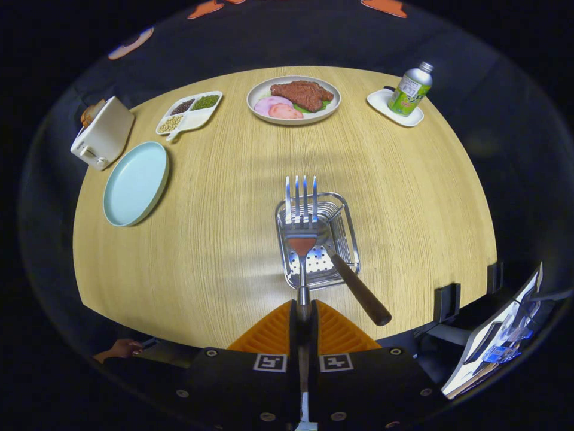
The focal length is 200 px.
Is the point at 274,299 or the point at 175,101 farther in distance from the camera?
the point at 175,101

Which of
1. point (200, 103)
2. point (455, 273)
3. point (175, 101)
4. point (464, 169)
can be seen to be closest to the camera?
point (455, 273)

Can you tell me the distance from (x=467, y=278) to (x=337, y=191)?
33.5cm

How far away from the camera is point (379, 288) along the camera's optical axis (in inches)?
10.18

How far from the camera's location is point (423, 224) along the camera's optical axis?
28.2 centimetres

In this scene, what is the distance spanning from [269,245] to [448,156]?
0.45 metres

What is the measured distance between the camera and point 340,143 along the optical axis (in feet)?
1.10

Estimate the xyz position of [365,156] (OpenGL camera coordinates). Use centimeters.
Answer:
(14.1, 12.6, -32.6)

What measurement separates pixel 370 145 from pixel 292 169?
0.540 feet

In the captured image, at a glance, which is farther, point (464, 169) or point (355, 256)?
point (464, 169)

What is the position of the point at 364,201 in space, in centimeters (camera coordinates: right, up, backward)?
(12.5, 2.7, -30.0)

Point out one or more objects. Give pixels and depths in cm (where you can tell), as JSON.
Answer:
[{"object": "emptied blue plate", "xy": [135, 183]}, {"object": "wire cutlery holder", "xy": [318, 264]}, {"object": "fork", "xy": [302, 243], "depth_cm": 15.1}]

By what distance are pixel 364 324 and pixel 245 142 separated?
1.384 ft

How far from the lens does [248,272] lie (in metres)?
0.28

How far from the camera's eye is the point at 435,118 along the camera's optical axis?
358mm

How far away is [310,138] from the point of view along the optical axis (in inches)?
13.50

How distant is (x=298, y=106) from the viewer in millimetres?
357

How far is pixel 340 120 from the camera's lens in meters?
0.36
